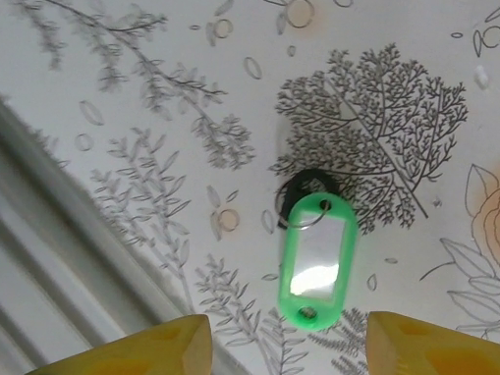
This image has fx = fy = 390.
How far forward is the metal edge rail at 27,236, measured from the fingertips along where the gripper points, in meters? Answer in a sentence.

Moving straight along its axis, the tool tip reaches the level of the metal edge rail at 27,236 after 0.063 m.

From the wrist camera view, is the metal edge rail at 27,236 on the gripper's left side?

yes

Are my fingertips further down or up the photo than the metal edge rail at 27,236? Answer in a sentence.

The fingertips are further down in the photo.

